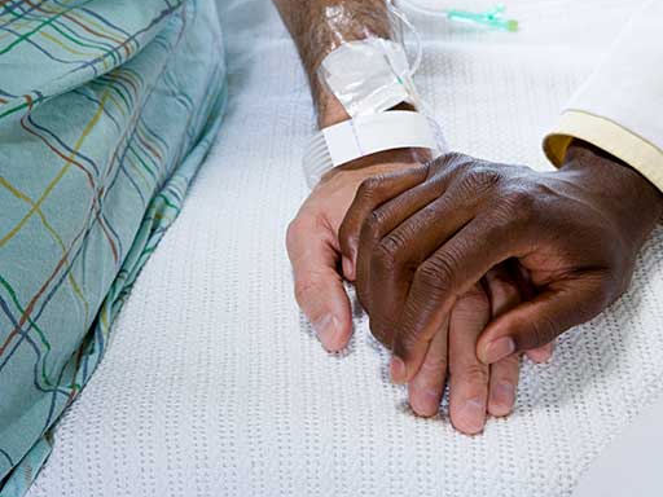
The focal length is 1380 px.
What's the spatial distance between the white hospital wristband at (368, 140) and the surface at (377, 256)? Roughly is fine. 12 centimeters.
How far into the scene is the white hospital wristband, counting from the camera? Roughly is fine. 70 centimeters.
Let me check the distance from the surface at (184, 92) to the surface at (512, 154). Roughly is fine. 19 centimeters.
I'd like the distance from the camera to the surface at (194, 388). Roughly is fine. 62 centimeters.
Give the depth of the surface at (512, 154) relative to the camera. Roughly is fine. 72 centimeters.
Give the depth of the surface at (184, 92) relative to the camera. Roughly is fine. 77 centimeters.
